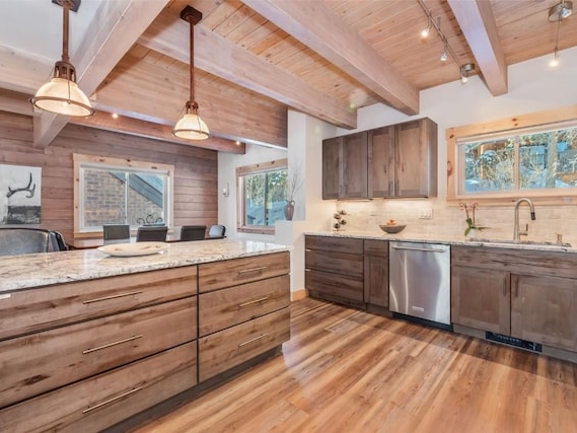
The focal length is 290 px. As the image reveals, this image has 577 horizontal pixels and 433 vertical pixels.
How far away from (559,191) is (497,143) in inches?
29.4

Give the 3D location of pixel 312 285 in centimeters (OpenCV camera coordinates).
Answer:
(33, 92, 393)

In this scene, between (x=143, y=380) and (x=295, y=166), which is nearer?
(x=143, y=380)

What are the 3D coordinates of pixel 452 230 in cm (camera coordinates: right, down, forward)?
(191, 16, 339)

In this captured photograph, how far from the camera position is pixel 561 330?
7.46 feet

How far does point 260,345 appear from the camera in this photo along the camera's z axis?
85.6 inches

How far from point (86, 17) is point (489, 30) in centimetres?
297

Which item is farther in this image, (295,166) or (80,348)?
(295,166)

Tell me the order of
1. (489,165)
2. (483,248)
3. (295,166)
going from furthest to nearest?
(295,166) → (489,165) → (483,248)

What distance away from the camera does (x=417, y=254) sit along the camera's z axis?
301cm

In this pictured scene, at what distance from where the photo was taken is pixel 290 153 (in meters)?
4.18

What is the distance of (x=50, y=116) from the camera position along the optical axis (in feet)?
11.1

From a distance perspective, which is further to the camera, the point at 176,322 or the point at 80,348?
the point at 176,322

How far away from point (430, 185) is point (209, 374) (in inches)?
114

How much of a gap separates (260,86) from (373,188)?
1.81 metres

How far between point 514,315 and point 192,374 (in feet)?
8.53

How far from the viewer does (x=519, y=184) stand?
119 inches

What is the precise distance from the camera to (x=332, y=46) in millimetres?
2213

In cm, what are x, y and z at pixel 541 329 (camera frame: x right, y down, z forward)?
(205, 91, 236)

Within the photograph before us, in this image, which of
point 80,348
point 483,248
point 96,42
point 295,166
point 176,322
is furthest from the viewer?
point 295,166

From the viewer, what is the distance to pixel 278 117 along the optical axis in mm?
4475

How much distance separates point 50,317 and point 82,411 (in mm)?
481

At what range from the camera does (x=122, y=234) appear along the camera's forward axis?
4404 millimetres
